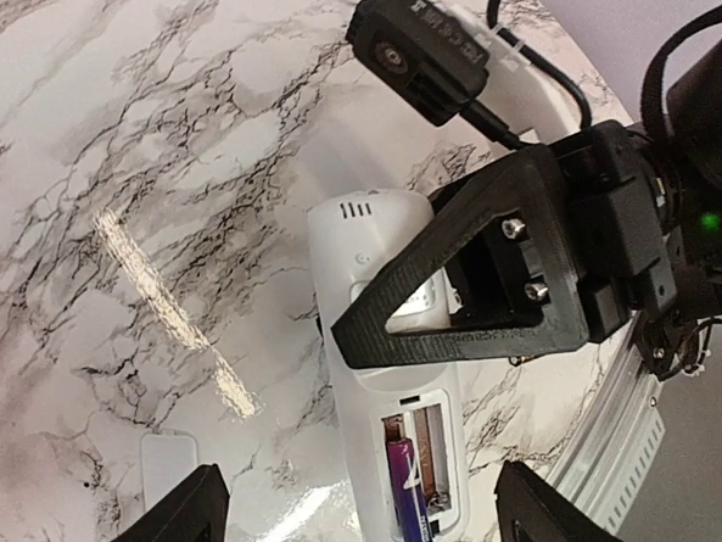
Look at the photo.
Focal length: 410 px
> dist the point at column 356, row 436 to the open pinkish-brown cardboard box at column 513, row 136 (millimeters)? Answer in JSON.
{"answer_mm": null}
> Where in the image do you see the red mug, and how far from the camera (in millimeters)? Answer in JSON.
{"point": null, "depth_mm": null}
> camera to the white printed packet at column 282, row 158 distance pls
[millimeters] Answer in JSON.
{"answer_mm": null}
